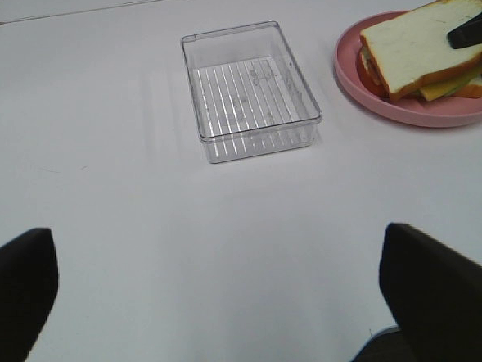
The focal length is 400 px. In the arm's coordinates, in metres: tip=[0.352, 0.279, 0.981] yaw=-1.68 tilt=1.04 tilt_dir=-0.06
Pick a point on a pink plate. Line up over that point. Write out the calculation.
Pink plate: at (448, 111)
Where the gripper would land: below the image
Offset right in the image ≈ 0.252 m
Offset up in the image ≈ 0.278 m
Image right, in the arm's axes = (cos(yaw), sin(yaw)) = (cos(-1.68), sin(-1.68)) = (-0.109, -0.994)
Image up, in the arm's axes = (-sin(yaw), cos(yaw)) = (0.994, -0.109)
Move = offset right · image right + offset up · image up = 0.252 · (-0.109, -0.994) + 0.278 · (0.994, -0.109) = (0.249, -0.281) m
Target = tip + move = (0.352, 0.279) + (0.249, -0.281) = (0.601, -0.002) m
Distance to move = √(0.249² + (-0.281)²) = 0.375 m
Already lined up (within 0.02 m)? 0.375 ≥ 0.02, so no
